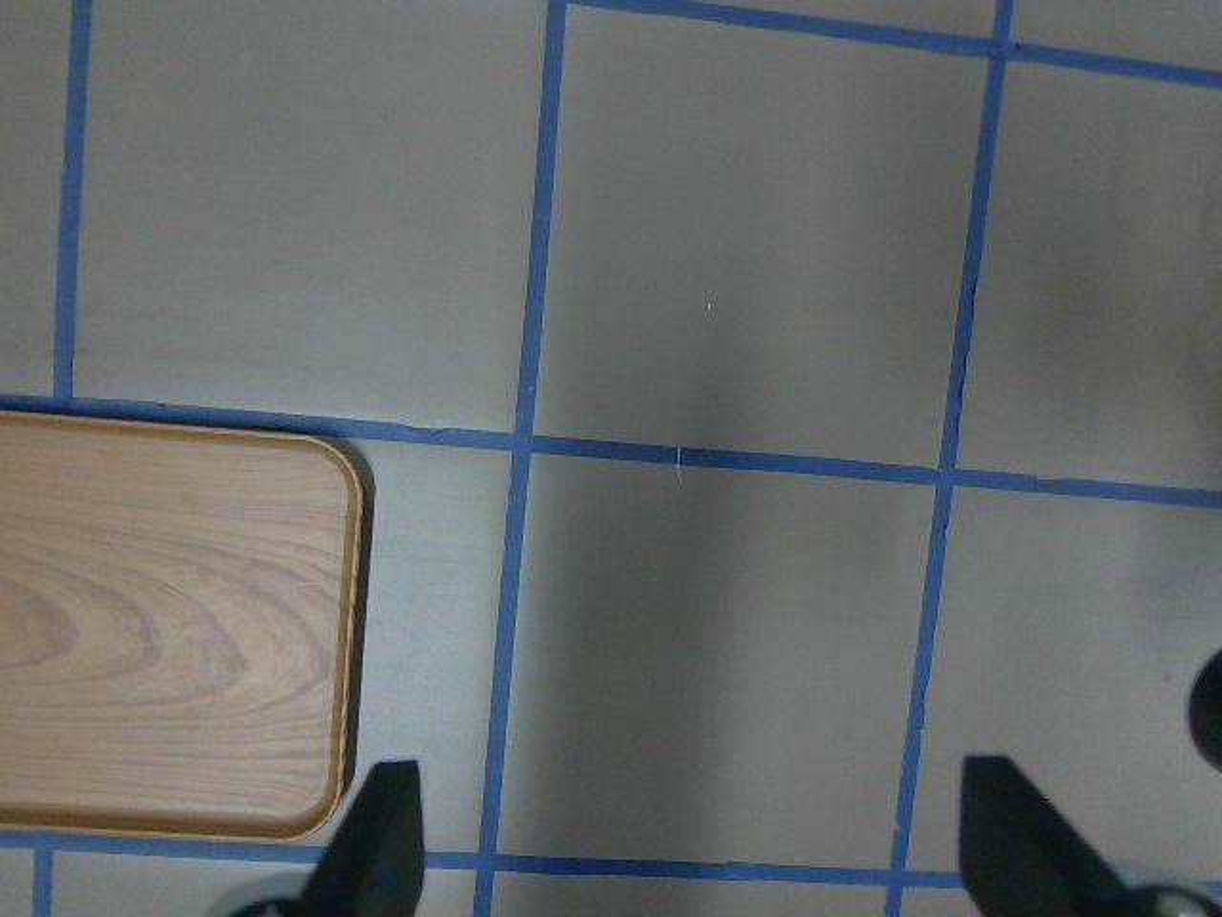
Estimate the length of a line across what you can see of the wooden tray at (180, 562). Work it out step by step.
True size ≈ 22.3 cm
Edges: (163, 831), (183, 428)
Size in the image = √((183 − 163)² + (831 − 428)²) = 403 px
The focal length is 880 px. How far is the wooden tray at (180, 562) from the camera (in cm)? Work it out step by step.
Depth = focal length × true size ÷ size in the image = 880 × 22.3 ÷ 403 = 48.7 cm
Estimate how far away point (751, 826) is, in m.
0.513
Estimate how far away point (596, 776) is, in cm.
50.4
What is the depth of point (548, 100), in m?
0.474
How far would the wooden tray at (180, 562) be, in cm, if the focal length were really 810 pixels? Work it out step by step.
Depth = focal length × true size ÷ size in the image = 810 × 22.3 ÷ 403 = 44.8 cm
